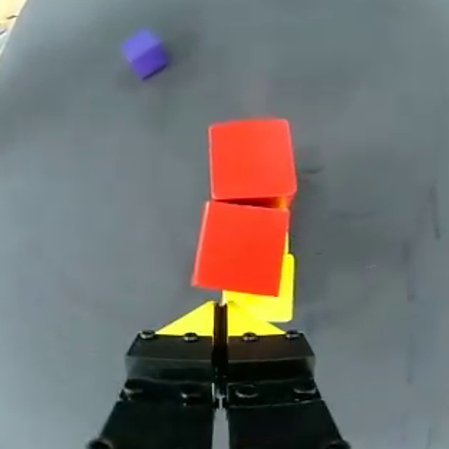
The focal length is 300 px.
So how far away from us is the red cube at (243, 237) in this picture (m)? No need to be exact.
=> 0.10 m.
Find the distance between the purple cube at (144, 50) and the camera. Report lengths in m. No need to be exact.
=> 0.24 m.
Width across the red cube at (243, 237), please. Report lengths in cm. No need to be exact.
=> 3 cm.
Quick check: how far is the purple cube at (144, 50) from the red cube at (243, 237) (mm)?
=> 209 mm.
